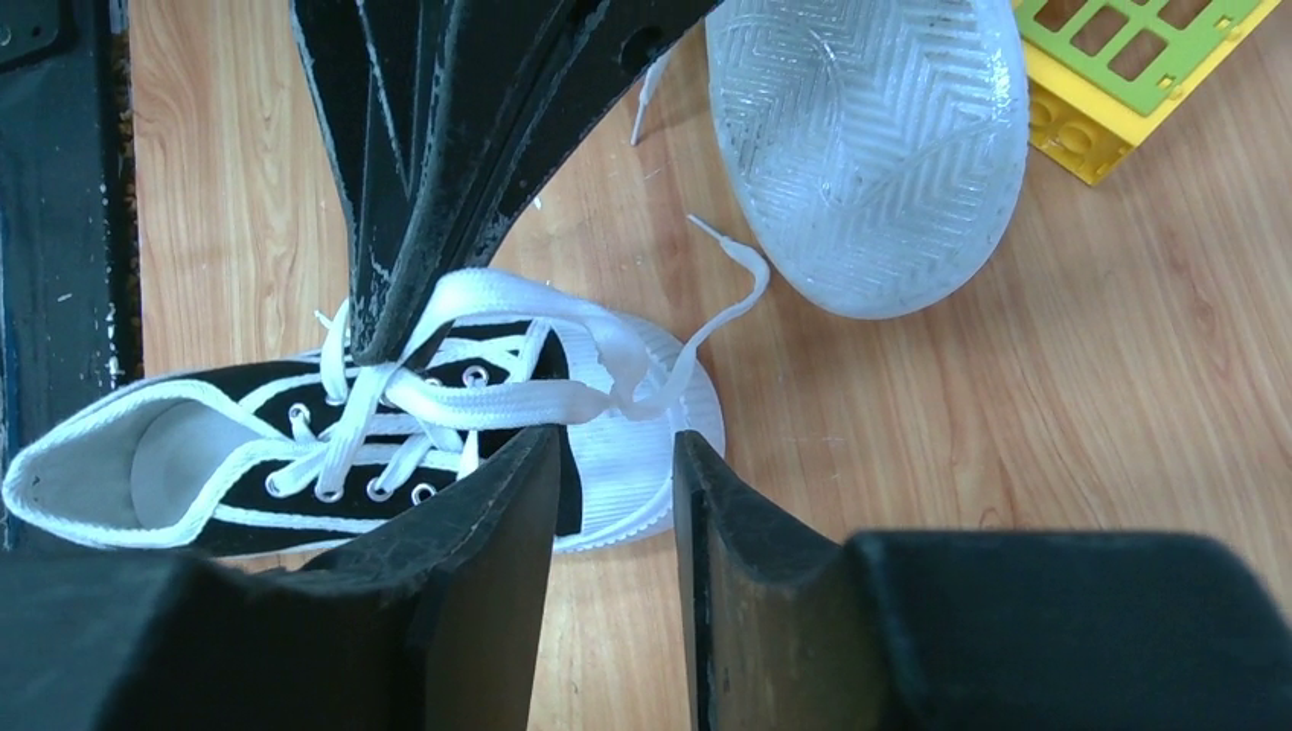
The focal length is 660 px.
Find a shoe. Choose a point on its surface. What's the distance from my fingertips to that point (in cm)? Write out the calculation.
Where the fingertips would meet: pixel (613, 441), depth ≈ 14.9 cm
Shoe: pixel (867, 90), depth ≈ 20.0 cm
Ahead = object depth - fingertip depth = 20.0 - 14.9 = 5.1 cm
Right of the fingertips ≈ 7.6 cm
Down from the fingertips ≈ -10.1 cm
Straight-line distance = √(ahead² + right² + down²) = √(5.1² + 7.6² + (-10.1)²) = 13.6 cm
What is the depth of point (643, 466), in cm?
21.7
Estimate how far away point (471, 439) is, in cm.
21.7
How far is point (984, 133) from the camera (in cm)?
18.4
